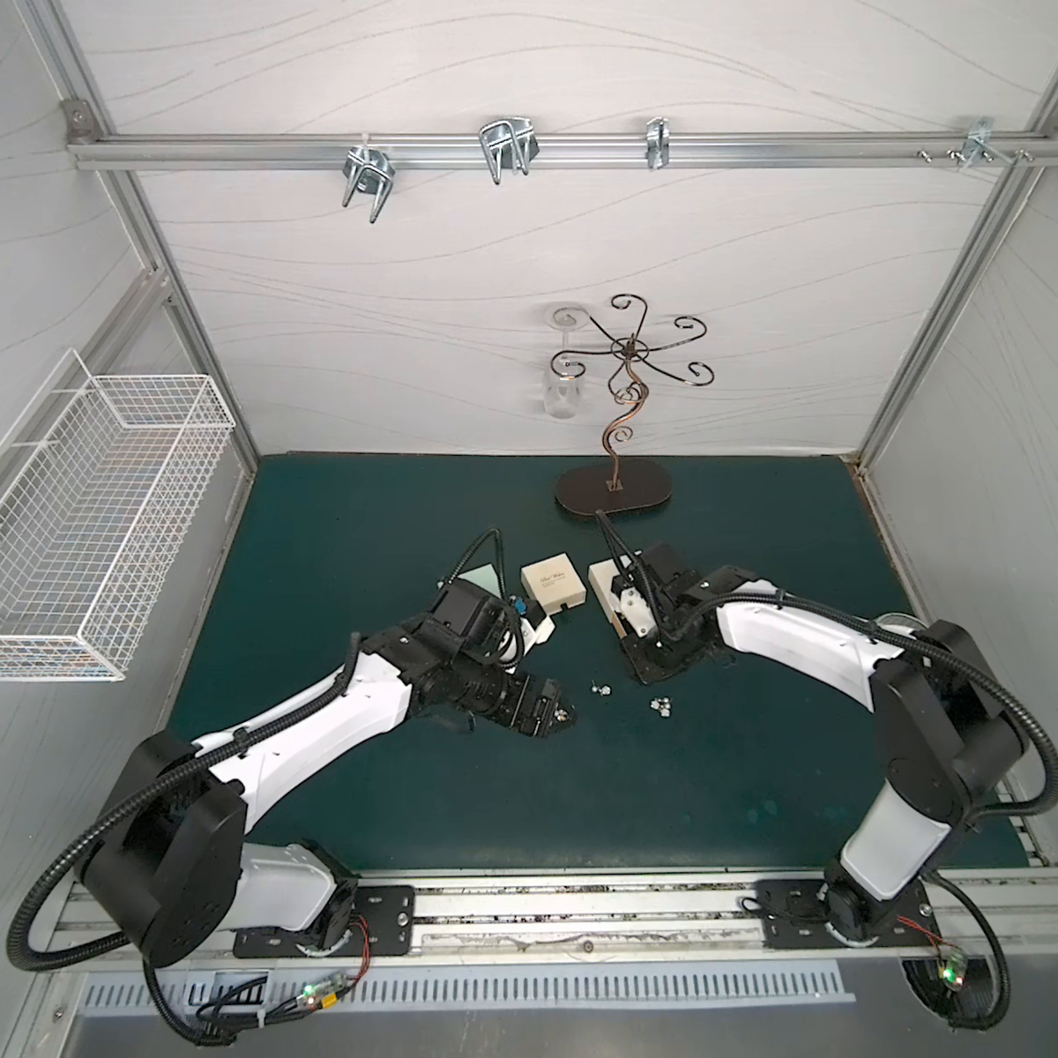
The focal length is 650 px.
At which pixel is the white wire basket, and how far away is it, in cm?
(136, 460), 79.0 cm
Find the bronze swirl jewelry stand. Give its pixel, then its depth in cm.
(632, 374), 98.8 cm
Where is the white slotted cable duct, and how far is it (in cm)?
(800, 985), 71.7 cm
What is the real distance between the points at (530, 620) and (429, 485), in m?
0.503
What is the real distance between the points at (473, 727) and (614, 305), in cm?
66.5
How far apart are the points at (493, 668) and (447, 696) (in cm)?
9.3
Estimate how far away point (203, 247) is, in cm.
95.1
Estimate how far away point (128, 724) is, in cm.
88.1
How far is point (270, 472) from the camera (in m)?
1.225
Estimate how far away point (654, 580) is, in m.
0.746
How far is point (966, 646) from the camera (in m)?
0.501
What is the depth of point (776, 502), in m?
1.187
